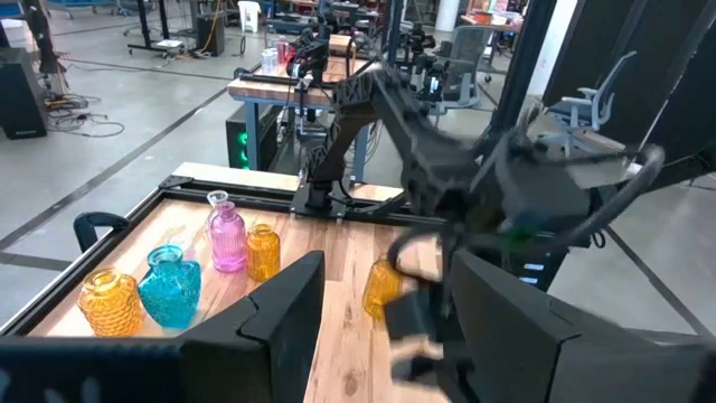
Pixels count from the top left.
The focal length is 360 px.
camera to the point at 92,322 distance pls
1.6 feet

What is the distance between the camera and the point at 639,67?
11.0 feet

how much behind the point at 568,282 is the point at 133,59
10.6 feet

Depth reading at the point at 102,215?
2.3 feet

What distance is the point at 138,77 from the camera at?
15.3 feet

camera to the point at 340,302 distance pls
2.1 feet

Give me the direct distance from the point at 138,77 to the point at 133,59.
3.2 feet

